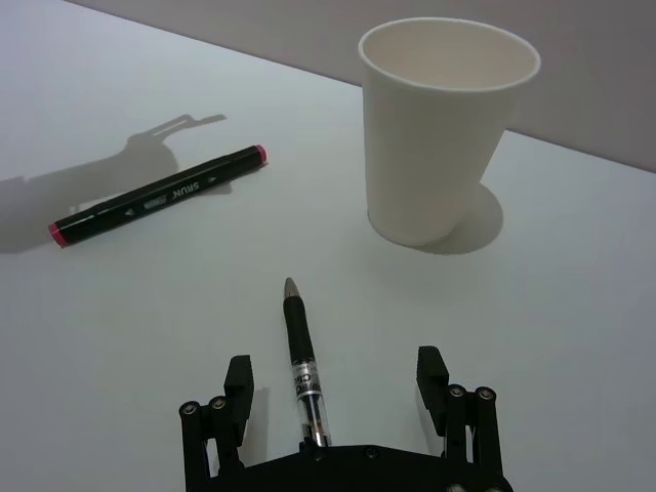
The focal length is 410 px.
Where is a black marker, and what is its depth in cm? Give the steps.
Position in the image: (162, 194)
Edge pixels: (52, 236), (265, 154)
Size in the image = √((265 - 52)² + (236 - 154)²) = 228 px
Actual size ≈ 15.5 cm
Distance = focal length · actual size / size in the image = 410 · 15.5 / 228 = 27.9 cm
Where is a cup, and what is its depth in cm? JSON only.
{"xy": [417, 156], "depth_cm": 20.7}
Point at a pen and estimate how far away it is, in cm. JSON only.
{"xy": [301, 354], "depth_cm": 20.5}
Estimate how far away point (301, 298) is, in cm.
24.6
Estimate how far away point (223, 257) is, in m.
0.264
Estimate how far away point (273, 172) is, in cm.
32.4
